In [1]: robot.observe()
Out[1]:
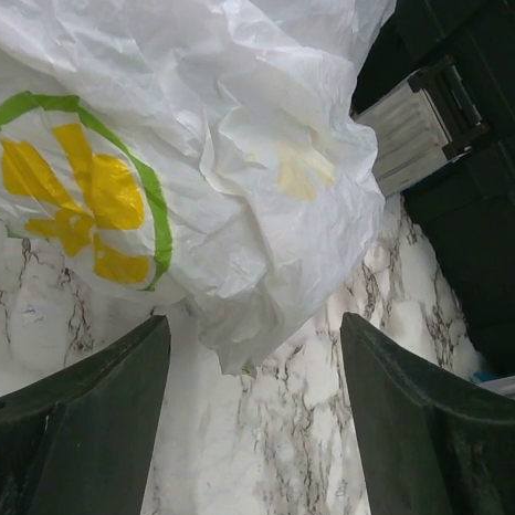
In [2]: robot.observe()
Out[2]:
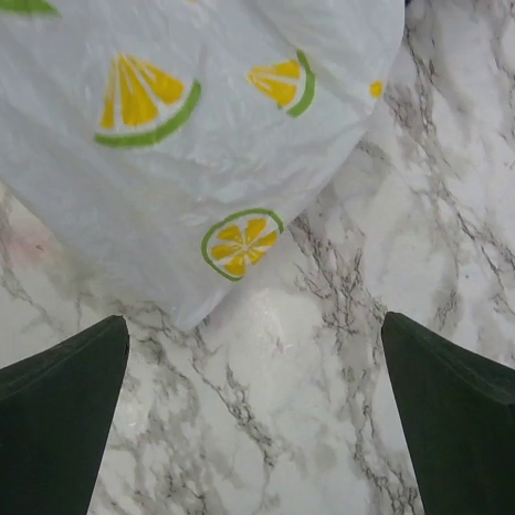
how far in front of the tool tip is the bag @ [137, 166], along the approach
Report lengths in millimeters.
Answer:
126
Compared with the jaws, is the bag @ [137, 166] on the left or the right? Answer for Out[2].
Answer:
left
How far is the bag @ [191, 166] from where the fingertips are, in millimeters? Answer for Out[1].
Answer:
69
